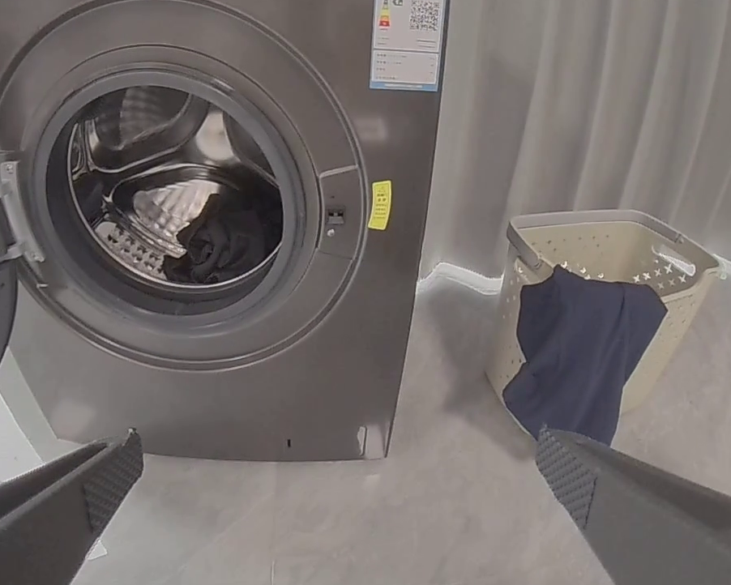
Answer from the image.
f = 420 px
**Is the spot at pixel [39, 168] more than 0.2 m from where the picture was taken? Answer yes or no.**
Yes.

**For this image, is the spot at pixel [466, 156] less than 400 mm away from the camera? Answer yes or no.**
No.

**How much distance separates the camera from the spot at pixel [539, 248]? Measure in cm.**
80.0

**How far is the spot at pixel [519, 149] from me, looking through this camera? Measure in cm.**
97.9

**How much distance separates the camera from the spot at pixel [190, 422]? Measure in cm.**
61.5

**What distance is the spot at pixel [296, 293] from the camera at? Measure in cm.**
50.1

